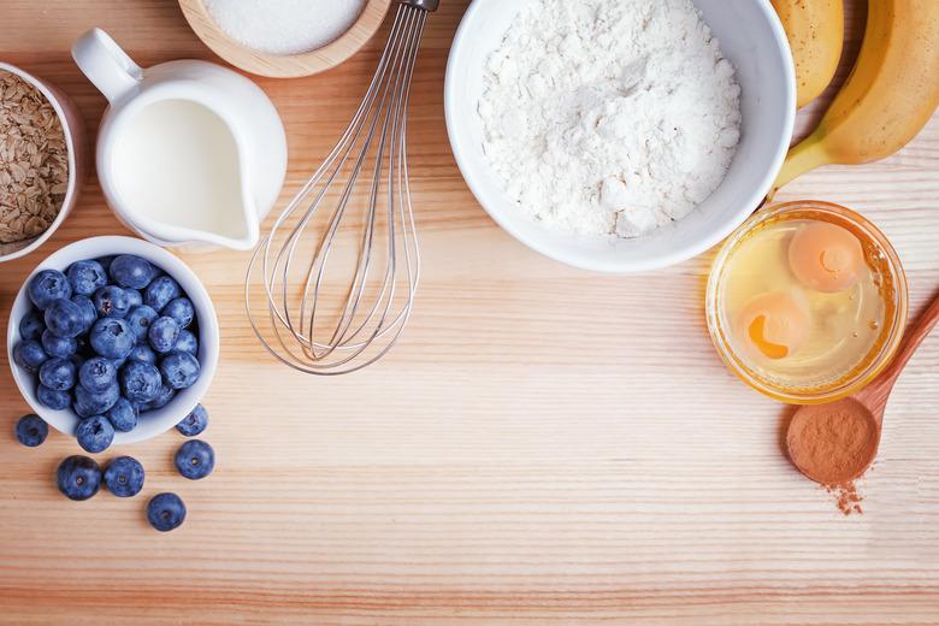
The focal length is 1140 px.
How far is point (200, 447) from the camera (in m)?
0.531
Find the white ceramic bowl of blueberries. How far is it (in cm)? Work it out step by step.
Pixel: (112, 340)
Endpoints: (9, 328), (216, 354)
Apparent size = √((216 − 9)² + (354 − 328)²) = 209 px
Physical size ≈ 8.9 cm
Distance from the camera = focal length × physical size / apparent size = 1140 × 8.9 / 209 = 48.5 cm
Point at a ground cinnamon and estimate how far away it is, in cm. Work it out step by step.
Pixel: (834, 447)
Endpoints: (825, 405), (849, 513)
Apparent size = √((849 − 825)² + (513 − 405)²) = 111 px
Physical size ≈ 5.2 cm
Distance from the camera = focal length × physical size / apparent size = 1140 × 5.2 / 111 = 53.4 cm
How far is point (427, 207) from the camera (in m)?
0.526
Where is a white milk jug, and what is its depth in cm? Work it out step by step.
Pixel: (183, 147)
Endpoints: (82, 36), (258, 236)
Apparent size = √((258 − 82)² + (236 − 36)²) = 266 px
Physical size ≈ 11.1 cm
Distance from the camera = focal length × physical size / apparent size = 1140 × 11.1 / 266 = 47.6 cm
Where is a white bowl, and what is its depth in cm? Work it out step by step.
Pixel: (189, 287)
Endpoints: (25, 282), (211, 381)
Apparent size = √((211 − 25)² + (381 − 282)²) = 211 px
Physical size ≈ 9.0 cm
Distance from the camera = focal length × physical size / apparent size = 1140 × 9.0 / 211 = 48.6 cm
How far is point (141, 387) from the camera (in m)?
0.478
